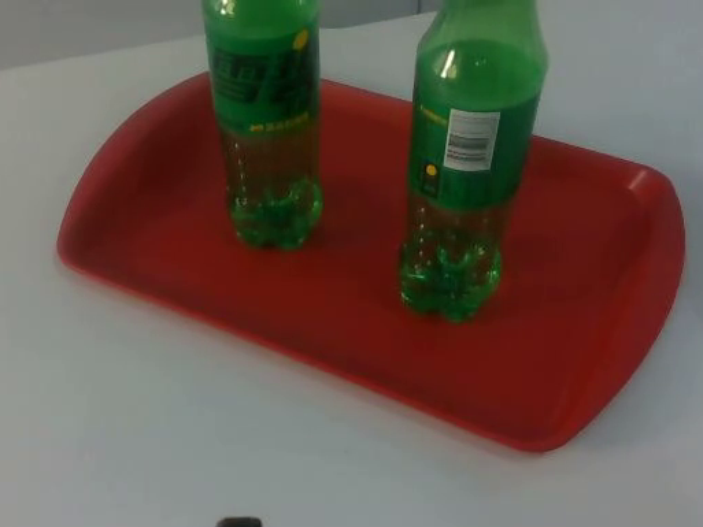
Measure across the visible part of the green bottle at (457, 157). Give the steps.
Actual span ≈ 5.7 cm
Edge pixels: (410, 154), (524, 163)
Span in the image = √((524 - 410)² + (163 - 154)²) = 114 px
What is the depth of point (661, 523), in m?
0.424
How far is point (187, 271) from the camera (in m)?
0.547
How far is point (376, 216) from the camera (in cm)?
57.4
